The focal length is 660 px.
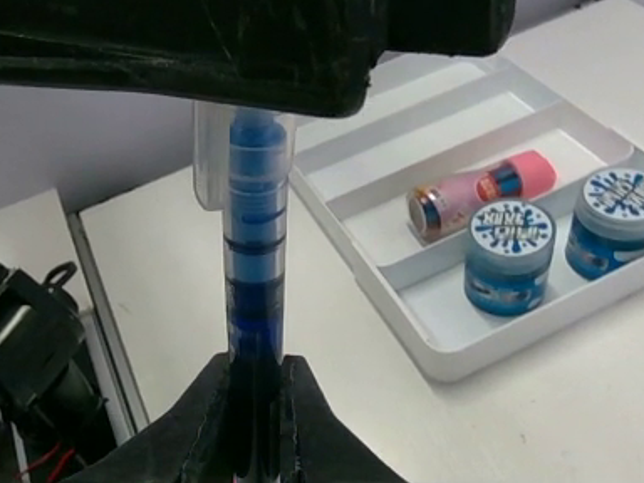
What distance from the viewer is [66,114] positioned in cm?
67.1

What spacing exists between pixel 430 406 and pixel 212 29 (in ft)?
1.472

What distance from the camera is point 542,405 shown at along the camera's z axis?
0.475 metres

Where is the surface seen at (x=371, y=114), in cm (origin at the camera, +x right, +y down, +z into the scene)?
(5.3, -13.7, 73.6)

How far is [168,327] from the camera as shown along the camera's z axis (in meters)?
0.568

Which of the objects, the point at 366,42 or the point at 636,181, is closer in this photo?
the point at 366,42

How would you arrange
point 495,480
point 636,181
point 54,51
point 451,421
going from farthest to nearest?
point 636,181 > point 451,421 > point 495,480 > point 54,51

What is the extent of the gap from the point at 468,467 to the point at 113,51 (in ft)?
1.406

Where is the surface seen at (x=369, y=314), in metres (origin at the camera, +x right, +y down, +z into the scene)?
(0.039, 0.061, 0.551)

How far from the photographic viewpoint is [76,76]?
84 millimetres

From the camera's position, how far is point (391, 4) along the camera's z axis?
0.077 m

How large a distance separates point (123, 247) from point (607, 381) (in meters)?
0.447

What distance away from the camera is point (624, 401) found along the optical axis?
1.540 ft

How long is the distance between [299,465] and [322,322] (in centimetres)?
47.1

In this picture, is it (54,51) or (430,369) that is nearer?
(54,51)

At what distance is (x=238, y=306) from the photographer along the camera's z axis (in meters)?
0.109

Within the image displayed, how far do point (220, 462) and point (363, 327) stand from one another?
46.3 cm

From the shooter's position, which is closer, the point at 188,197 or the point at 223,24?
the point at 223,24

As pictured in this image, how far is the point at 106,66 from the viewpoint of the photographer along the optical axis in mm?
82

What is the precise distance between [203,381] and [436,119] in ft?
2.067

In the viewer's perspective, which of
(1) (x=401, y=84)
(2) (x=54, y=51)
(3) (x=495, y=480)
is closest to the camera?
(2) (x=54, y=51)

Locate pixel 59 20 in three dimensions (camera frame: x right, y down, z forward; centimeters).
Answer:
(-3.5, -2.9, 8.8)

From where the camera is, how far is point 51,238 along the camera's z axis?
2.157 ft
